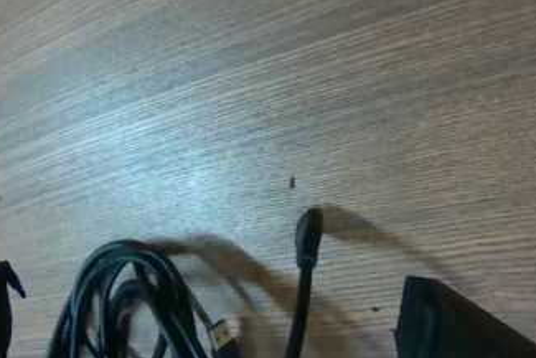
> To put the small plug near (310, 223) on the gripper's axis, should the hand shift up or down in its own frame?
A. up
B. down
B
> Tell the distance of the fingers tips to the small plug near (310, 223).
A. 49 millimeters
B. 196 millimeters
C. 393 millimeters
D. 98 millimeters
B
